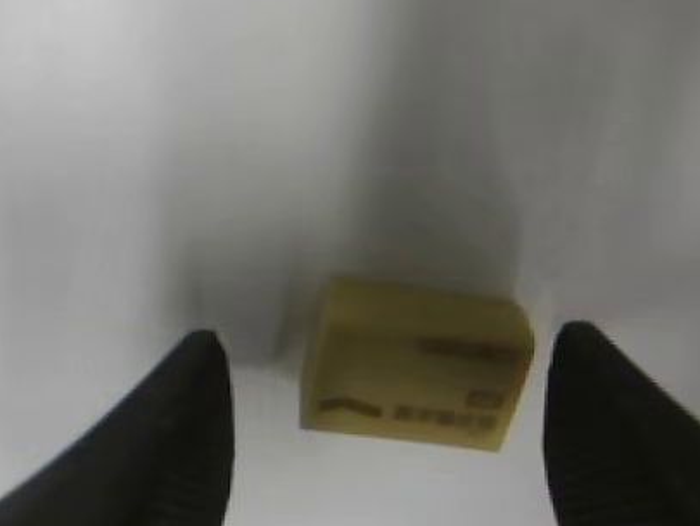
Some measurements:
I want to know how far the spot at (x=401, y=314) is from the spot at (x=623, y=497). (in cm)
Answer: 4.1 cm
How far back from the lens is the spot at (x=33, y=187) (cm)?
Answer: 11.3 cm
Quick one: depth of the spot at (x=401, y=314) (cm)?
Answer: 12.1 cm
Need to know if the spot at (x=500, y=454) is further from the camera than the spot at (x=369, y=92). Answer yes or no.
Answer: Yes
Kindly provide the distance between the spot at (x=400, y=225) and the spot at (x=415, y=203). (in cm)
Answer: 0.4 cm
